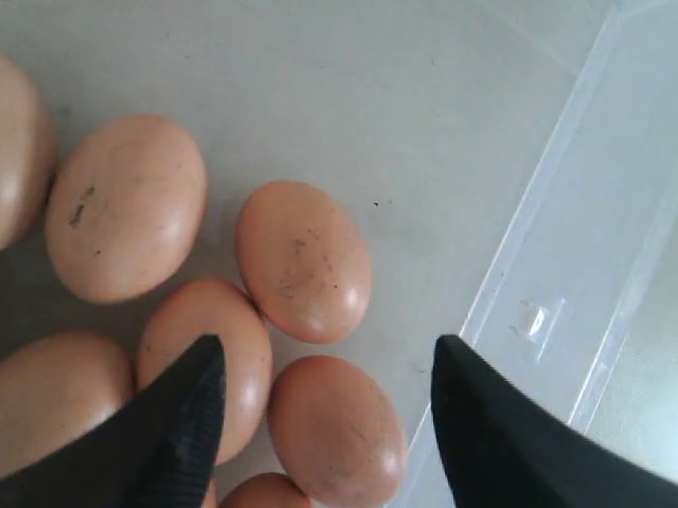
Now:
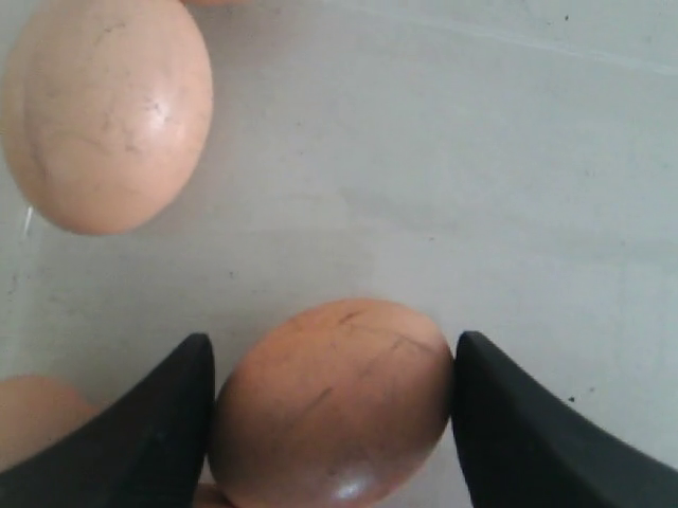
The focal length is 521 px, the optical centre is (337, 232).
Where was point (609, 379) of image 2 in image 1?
[401, 203]
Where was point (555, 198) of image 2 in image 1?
[405, 73]
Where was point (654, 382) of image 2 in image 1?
[426, 213]
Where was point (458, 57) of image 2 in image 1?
out of view
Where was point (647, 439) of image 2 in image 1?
[412, 247]
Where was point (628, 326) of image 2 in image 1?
[422, 173]
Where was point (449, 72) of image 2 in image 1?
out of view
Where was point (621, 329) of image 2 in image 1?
[418, 174]
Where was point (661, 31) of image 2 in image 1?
out of view
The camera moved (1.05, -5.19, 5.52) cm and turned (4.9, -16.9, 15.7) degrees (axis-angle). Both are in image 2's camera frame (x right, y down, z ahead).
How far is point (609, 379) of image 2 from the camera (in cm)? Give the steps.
Match in image 1: (401, 203)
Lens distortion: small
With the camera's turn undone = (401, 203) rotated by (-4.9, 16.9, -15.7) degrees = (560, 207)
Parallax in y = 207 − 379 = -172 px
Pixels from centre = 207 − 232 = -25 px
Depth = (focal length × move down − pixels from centre × move ahead) ÷ parallax = (521 × (-5.19) − (-25) × 5.52) ÷ (-172) = (-2703.99 − (-138)) ÷ (-172) = -2565.99 ÷ (-172) = 14.9 cm
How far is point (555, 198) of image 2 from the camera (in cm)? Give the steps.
Match in image 1: (405, 73)
Lens distortion: small
With the camera's turn undone = (405, 73) rotated by (-4.9, 16.9, -15.7) degrees = (523, 76)
Parallax in y = 76 − 198 = -122 px
Pixels from centre = 76 − 232 = -156 px
Depth = (focal length × move down − pixels from centre × move ahead) ÷ parallax = (521 × (-5.19) − (-156) × 5.52) ÷ (-122) = (-2703.99 − (-861.12)) ÷ (-122) = -1842.87 ÷ (-122) = 15.1 cm
